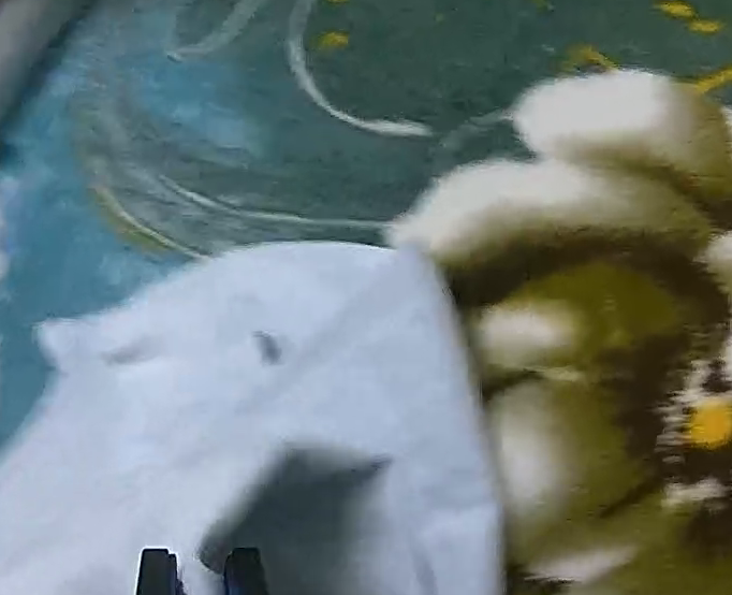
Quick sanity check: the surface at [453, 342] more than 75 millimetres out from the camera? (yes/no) yes
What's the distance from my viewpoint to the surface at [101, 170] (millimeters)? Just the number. 290
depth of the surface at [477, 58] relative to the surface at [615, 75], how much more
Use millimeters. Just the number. 26
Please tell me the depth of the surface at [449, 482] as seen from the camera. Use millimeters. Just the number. 155
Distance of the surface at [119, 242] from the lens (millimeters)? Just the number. 273
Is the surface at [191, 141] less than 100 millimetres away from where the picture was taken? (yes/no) no
